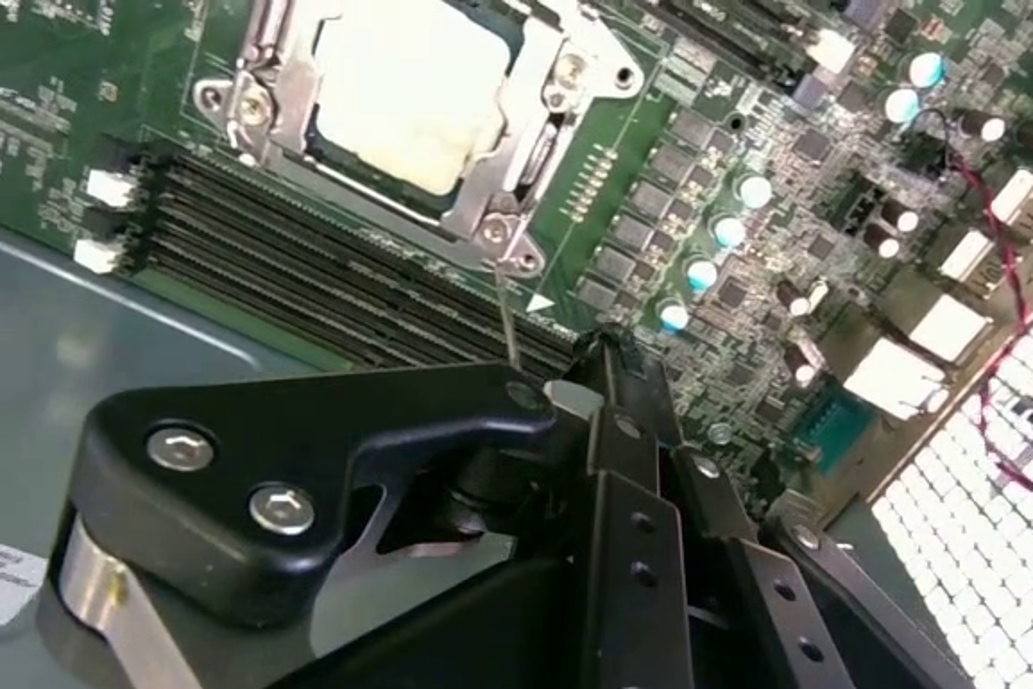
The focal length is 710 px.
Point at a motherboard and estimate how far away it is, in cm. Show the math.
Location: (718, 178)
Endpoints: (49, 246), (989, 246)
Span in the image = 989 - 49 = 940 px
Real span ≈ 27.0 cm
Depth = focal length · real span / span in the image = 710 · 27.0 / 940 = 20.4 cm
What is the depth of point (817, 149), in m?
0.193
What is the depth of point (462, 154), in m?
0.189
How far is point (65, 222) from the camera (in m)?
0.206
